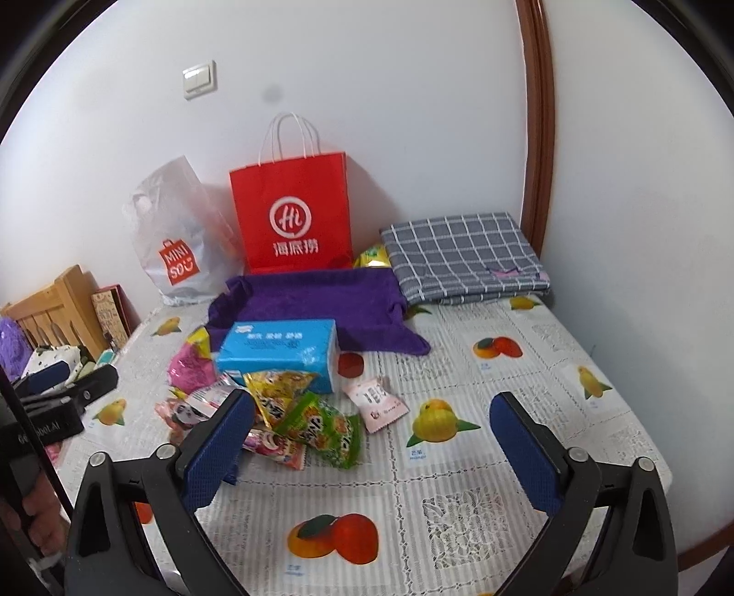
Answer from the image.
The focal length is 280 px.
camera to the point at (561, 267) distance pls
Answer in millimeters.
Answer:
Roughly 578 mm
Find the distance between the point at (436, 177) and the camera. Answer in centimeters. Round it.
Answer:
Roughly 60 cm
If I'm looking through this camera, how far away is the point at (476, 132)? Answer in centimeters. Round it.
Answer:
Roughly 53 cm
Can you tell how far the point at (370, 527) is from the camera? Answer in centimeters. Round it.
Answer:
Roughly 20 cm
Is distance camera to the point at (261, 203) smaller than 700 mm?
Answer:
Yes
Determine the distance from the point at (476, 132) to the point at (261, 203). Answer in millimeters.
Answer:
Roughly 508 mm
